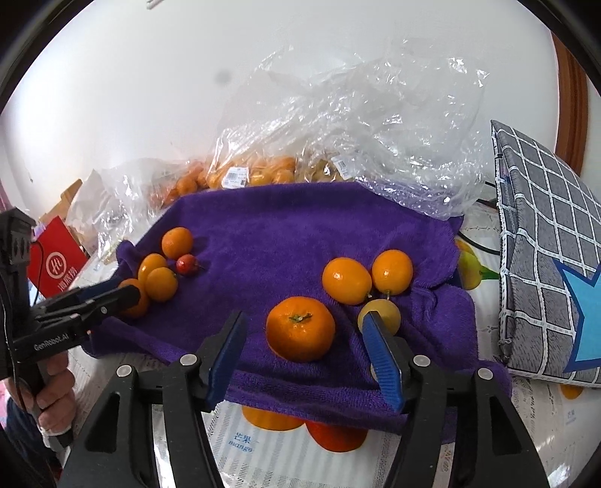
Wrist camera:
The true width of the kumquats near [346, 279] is 3.6 cm.
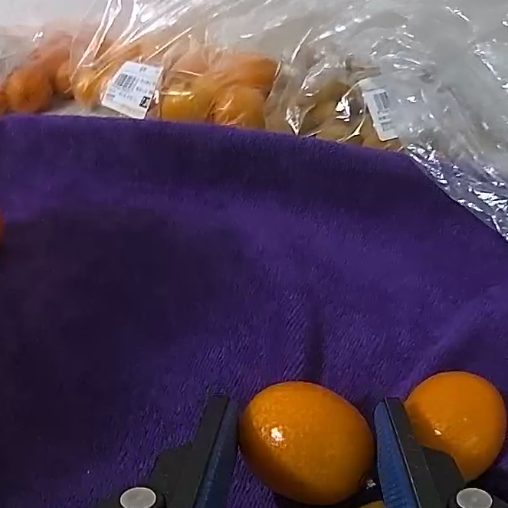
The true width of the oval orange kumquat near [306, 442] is 3.5 cm.
